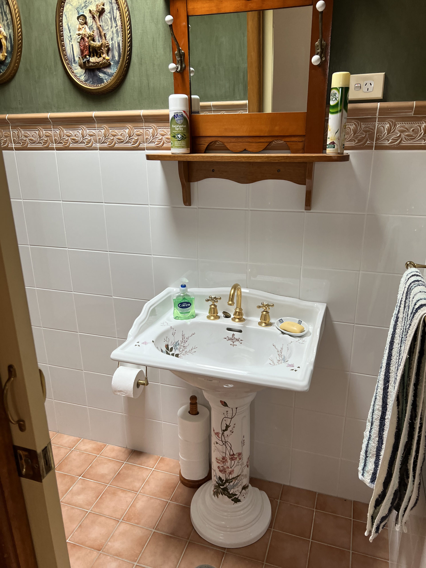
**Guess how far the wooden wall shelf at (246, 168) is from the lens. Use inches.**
72.5 inches

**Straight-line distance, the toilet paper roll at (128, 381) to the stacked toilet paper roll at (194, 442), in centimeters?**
31.7 centimeters

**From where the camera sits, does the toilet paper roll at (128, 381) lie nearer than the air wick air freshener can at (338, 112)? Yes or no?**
no

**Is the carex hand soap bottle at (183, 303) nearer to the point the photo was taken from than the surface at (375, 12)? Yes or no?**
no

